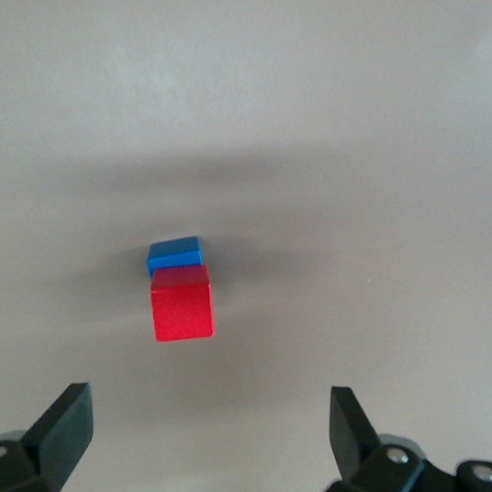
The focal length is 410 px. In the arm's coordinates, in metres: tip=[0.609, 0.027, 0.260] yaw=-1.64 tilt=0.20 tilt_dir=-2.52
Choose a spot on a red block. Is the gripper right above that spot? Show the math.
Red block: at (181, 297)
Where the gripper would land: (196, 249)
Offset right in the image ~ -0.015 m
Offset up in the image ~ -0.024 m
Image right, in the arm's axes = (cos(yaw), sin(yaw)) = (cos(-1.64), sin(-1.64)) = (-0.069, -0.998)
Image up, in the arm's axes = (-sin(yaw), cos(yaw)) = (0.998, -0.069)
Move = offset right * image right + offset up * image up = -0.015 * (-0.069, -0.998) + (-0.024) * (0.998, -0.069) = (-0.023, 0.017) m
New position = tip + move = (0.609, 0.027) + (-0.023, 0.017) = (0.586, 0.044) m
Length of the move = sqrt((-0.023)**2 + 0.017**2) = 0.029 m
Lined up (within 0.02 m)? 0.029 >= 0.02, so no
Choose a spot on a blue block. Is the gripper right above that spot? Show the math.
Blue block: at (179, 252)
Where the gripper would land: (196, 249)
Offset right in the image ~ -0.016 m
Offset up in the image ~ -0.003 m
Image right, in the arm's axes = (cos(yaw), sin(yaw)) = (cos(-1.64), sin(-1.64)) = (-0.069, -0.998)
Image up, in the arm's axes = (-sin(yaw), cos(yaw)) = (0.998, -0.069)
Move = offset right * image right + offset up * image up = -0.016 * (-0.069, -0.998) + (-0.003) * (0.998, -0.069) = (-0.002, 0.016) m
New position = tip + move = (0.609, 0.027) + (-0.002, 0.016) = (0.607, 0.043) m
Length of the move = sqrt((-0.002)**2 + 0.016**2) = 0.016 m
Lined up (within 0.02 m)? 0.016 < 0.02, so yes
